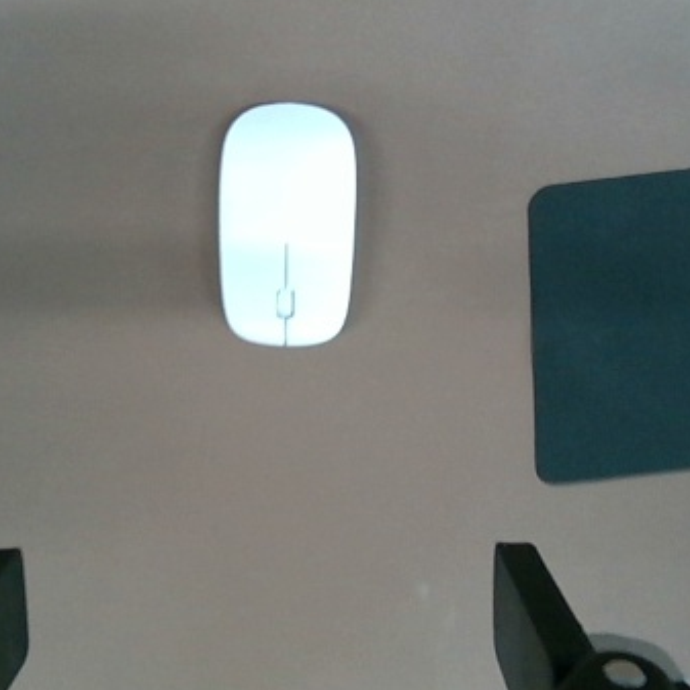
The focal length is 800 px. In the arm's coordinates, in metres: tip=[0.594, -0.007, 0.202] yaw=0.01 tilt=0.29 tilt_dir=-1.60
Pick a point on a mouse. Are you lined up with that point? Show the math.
Mouse: pixel (287, 201)
Spot straight below the gripper: (293, 233)
Gap right in the image ≈ -0.002 m
Gap up in the image ≈ 0.014 m
Image right, in the arm's axes = (cos(yaw), sin(yaw)) = (cos(0.01), sin(0.01)) = (1.000, 0.010)
Image up, in the arm's axes = (-sin(yaw), cos(yaw)) = (-0.010, 1.000)
Move = gap right * image right + gap up * image up = -0.002 * (1.000, 0.010) + 0.014 * (-0.010, 1.000) = (-0.002, 0.014) m
New position = tip + move = (0.594, -0.007) + (-0.002, 0.014) = (0.592, 0.007) m
Distance to move = sqrt((-0.002)^2 + 0.014^2) = 0.014 m
Lined up (within 0.02 m)? 0.014 < 0.02, so yes
